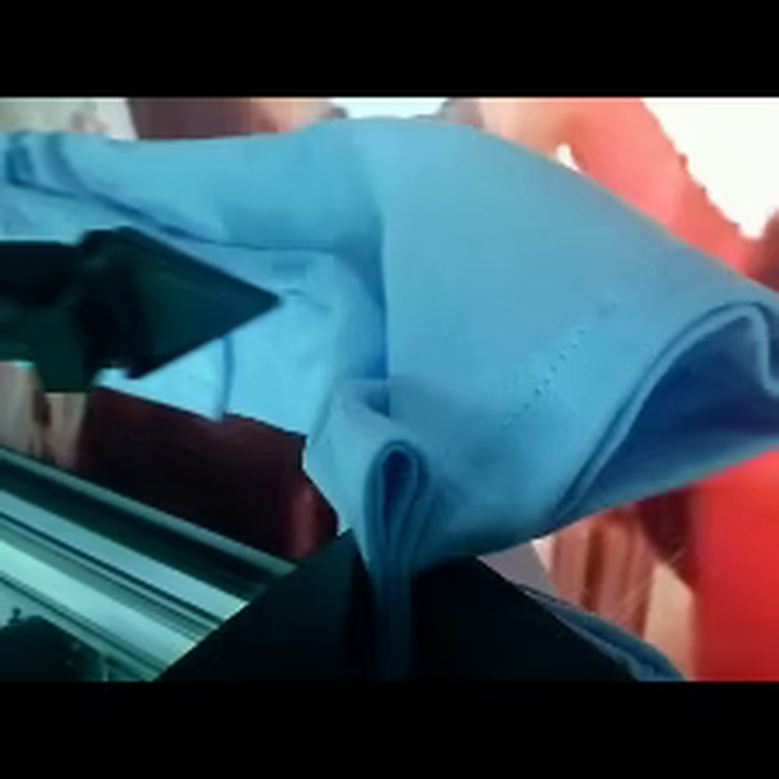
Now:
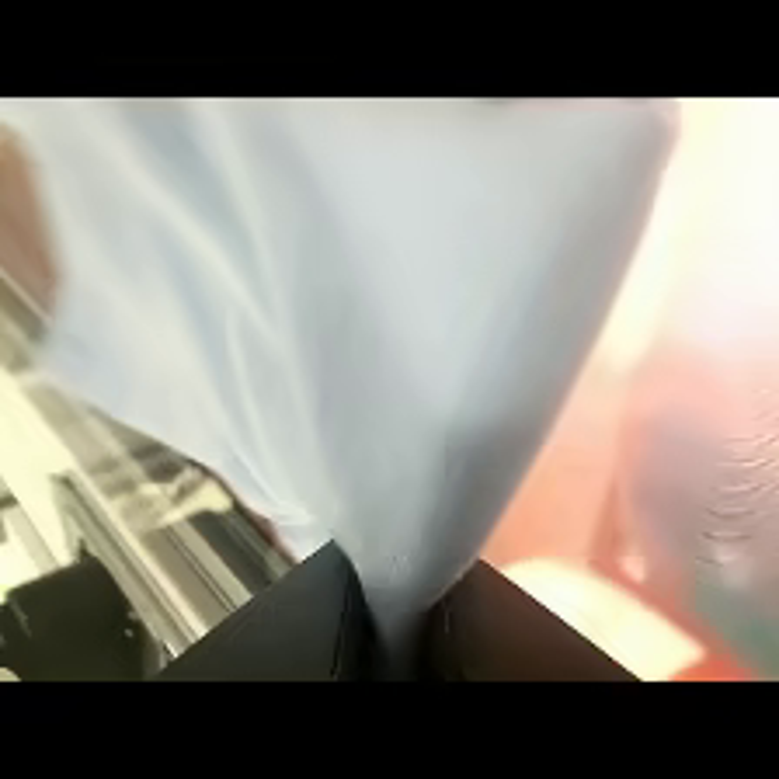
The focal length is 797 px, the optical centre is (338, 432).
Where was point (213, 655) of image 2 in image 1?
on the gripper
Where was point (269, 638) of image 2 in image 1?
on the gripper
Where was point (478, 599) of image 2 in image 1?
on the gripper
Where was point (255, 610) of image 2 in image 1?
on the gripper
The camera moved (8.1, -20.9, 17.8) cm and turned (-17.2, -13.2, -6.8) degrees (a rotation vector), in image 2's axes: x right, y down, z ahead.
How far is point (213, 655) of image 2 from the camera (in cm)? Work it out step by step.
Match in image 1: it moves with the camera, so can't triangulate
Estimated depth ≈ 10.4 cm
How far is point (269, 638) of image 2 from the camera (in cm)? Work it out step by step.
Match in image 1: it moves with the camera, so can't triangulate
Estimated depth ≈ 11.0 cm
